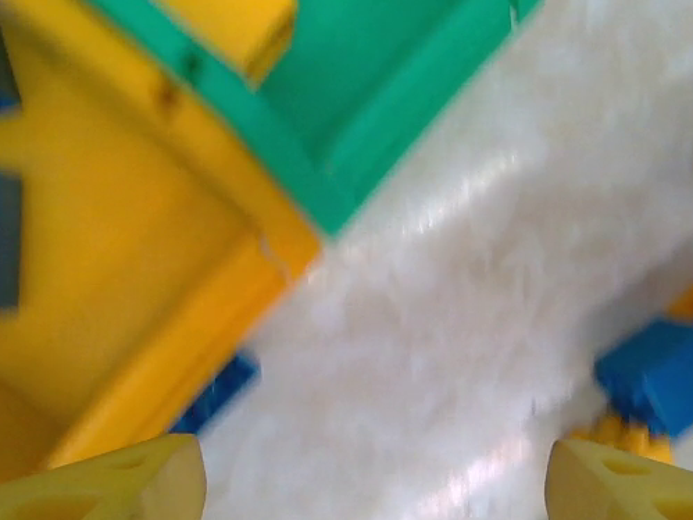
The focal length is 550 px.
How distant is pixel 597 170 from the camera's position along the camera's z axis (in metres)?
0.23

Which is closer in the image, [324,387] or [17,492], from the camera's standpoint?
[17,492]

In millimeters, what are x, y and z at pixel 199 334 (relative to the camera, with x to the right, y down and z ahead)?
(-45, 23, 170)

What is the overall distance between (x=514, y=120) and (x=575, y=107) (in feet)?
0.10

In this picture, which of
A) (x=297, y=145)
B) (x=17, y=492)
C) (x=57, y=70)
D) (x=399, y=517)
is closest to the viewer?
(x=17, y=492)

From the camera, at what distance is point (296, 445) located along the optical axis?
217 millimetres

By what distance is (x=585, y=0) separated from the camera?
231mm

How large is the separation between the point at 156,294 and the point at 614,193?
0.639ft

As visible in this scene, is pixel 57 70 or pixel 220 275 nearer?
pixel 220 275

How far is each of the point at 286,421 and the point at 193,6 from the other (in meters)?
0.15

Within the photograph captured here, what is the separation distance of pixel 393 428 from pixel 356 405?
1.9 cm

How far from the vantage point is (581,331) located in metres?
0.23

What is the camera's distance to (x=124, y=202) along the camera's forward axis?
202 millimetres

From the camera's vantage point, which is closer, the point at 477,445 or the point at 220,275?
the point at 220,275

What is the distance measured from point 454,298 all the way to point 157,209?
12.1 centimetres

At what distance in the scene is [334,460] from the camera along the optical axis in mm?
219

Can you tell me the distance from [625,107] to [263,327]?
0.18 metres

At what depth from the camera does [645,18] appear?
0.773ft

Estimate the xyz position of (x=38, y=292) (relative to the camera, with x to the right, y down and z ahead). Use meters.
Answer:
(-0.110, 0.012, 0.198)

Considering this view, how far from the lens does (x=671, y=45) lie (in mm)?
238

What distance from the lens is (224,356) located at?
0.596 feet

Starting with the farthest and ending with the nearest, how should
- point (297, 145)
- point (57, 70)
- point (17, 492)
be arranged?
point (57, 70) > point (297, 145) > point (17, 492)

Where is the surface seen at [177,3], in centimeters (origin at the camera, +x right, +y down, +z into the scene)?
(-5.3, -8.0, 17.3)
